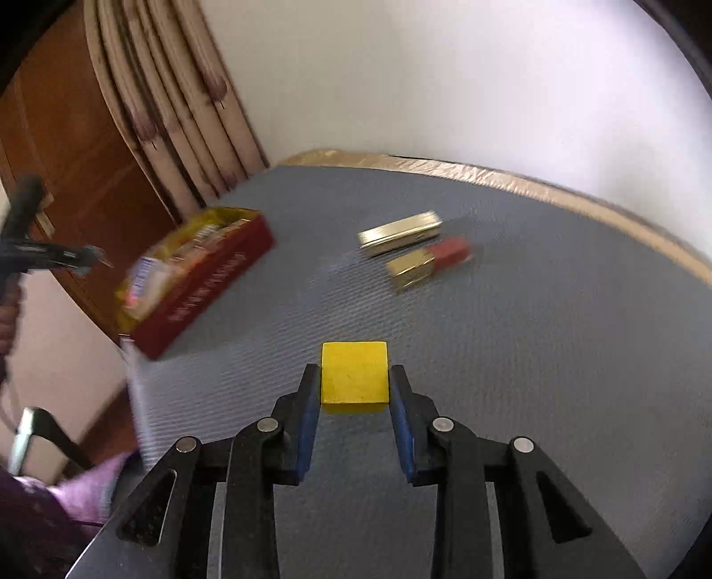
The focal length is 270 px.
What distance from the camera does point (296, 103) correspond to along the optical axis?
612mm

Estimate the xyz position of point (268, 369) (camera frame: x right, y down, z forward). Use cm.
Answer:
(-7.2, 5.5, 21.4)

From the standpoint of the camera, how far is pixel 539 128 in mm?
286

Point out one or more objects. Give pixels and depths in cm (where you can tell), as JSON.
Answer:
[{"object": "yellow cube", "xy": [355, 372], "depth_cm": 11.7}, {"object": "gold-and-red lipstick", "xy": [427, 262], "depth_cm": 22.9}, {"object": "gold bar-shaped case", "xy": [401, 233], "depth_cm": 27.0}, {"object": "wooden door", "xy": [67, 147]}]

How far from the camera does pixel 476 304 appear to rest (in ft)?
0.672

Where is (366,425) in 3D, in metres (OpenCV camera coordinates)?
(0.007, 0.079, 0.164)

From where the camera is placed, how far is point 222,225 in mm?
403

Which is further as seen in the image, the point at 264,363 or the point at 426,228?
the point at 426,228

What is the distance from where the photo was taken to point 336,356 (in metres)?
0.121

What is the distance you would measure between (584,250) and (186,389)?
16.82 inches

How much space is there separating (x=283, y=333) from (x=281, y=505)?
146 millimetres

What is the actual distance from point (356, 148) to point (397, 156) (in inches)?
6.25

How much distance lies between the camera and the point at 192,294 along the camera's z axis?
28.2 cm

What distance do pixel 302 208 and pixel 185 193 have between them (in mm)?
705

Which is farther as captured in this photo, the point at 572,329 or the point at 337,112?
the point at 337,112

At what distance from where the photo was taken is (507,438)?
0.131 metres

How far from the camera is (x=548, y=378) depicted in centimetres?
14.7

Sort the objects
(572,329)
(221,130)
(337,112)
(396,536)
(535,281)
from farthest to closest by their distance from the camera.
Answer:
1. (221,130)
2. (337,112)
3. (535,281)
4. (572,329)
5. (396,536)
